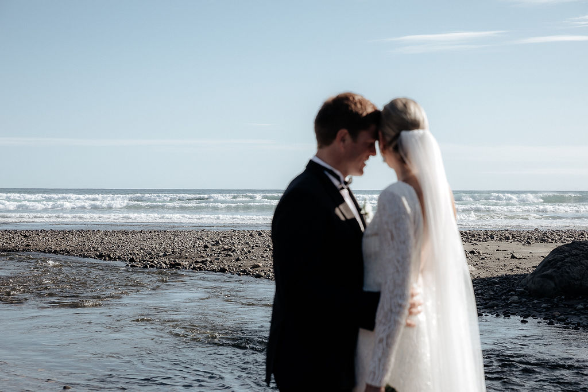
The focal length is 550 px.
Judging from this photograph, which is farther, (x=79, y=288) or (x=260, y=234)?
(x=260, y=234)

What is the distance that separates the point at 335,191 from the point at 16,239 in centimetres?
2014

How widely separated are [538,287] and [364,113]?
7.74 meters

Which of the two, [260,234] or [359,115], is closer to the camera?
[359,115]

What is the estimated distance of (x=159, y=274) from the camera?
12703mm

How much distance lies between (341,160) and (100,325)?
6.31 m

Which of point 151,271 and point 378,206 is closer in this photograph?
point 378,206

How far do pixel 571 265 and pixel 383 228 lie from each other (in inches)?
309

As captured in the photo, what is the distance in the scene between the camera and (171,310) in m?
8.90

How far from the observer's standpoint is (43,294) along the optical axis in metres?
10.2

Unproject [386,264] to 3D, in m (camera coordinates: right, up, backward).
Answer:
(0.40, -0.30, -2.40)

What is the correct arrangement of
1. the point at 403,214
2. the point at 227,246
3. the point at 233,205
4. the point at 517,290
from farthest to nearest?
the point at 233,205, the point at 227,246, the point at 517,290, the point at 403,214

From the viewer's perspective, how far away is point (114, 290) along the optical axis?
10555mm

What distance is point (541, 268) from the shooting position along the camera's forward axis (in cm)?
939

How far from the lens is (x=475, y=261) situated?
44.4 feet

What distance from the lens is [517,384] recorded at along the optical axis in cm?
545

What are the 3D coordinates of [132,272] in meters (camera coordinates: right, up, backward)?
(-3.73, -1.78, -12.80)

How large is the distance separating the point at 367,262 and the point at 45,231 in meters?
23.6

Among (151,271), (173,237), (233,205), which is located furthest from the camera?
(233,205)

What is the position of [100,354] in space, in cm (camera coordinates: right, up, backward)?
(-228, -186, -652)

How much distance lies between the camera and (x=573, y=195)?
2080 inches

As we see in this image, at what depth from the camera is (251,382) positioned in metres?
5.68

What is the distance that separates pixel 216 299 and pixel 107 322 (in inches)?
86.6
